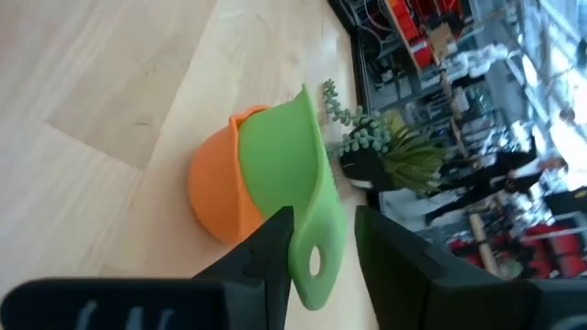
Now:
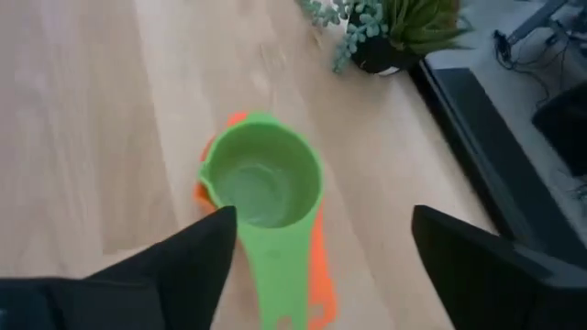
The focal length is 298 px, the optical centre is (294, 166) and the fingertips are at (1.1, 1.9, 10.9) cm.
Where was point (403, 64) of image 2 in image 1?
[377, 185]
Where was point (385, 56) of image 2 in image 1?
[370, 170]
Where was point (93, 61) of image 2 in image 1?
out of view
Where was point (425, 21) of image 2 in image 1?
[415, 163]
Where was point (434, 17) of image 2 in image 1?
[423, 165]
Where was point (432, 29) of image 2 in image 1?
[419, 171]
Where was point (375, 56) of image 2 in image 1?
[362, 165]
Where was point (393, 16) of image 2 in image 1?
[395, 145]
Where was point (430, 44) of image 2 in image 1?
[410, 181]
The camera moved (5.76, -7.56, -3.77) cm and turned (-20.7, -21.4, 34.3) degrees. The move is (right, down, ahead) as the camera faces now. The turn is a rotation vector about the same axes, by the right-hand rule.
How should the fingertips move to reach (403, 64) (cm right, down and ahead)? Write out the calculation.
In image 1: (377, 185)
Lens distortion: small
With the camera's turn undone = (377, 185) rotated by (20.7, 21.4, -34.3) degrees = (483, -34)
Shift in y = -34 - 64 = -98 px
Pixels from centre = -34 - 166 = -200 px
Depth = (focal length × move down - pixels from centre × move ahead) / shift = (298 × (-7.56) - (-200) × (-3.77)) / (-98) = (-2252.88 - 754) / (-98) = -3006.88 / (-98) = 30.7 cm
Right of the camera = (x - centre x) × depth / focal length = (403 - 294) × 30.7 / 298 = 11.2 cm
Down from the camera = (y - centre y) × depth / focal length = (64 - 166) × 30.7 / 298 = -10.5 cm
From the fingertips = (right, down, depth) - fingertips = (11.2, -10.5, 30.7) - (1.1, 1.9, 10.9) = (10.1, -12.4, 19.8) cm
Would closing now pinch that exact spot? no
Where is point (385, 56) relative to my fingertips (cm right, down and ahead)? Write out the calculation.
In image 1: (370, 170)
Lens distortion: small
With the camera's turn undone = (370, 170) rotated by (20.7, 21.4, -34.3) degrees = (464, -45)
Shift in y = -45 - 56 = -101 px
Pixels from centre = -45 - 166 = -211 px
Depth = (focal length × move down - pixels from centre × move ahead) / shift = (298 × (-7.56) - (-211) × (-3.77)) / (-101) = (-2252.88 - 795.47) / (-101) = -3048.35 / (-101) = 30.2 cm
Right of the camera ≈ 9.3 cm
Down from the camera ≈ -11.3 cm
From the fingertips = (right, down, depth) - fingertips = (9.3, -11.3, 30.2) - (1.1, 1.9, 10.9) = (8.2, -13.2, 19.3) cm
Would closing now pinch that exact spot? no
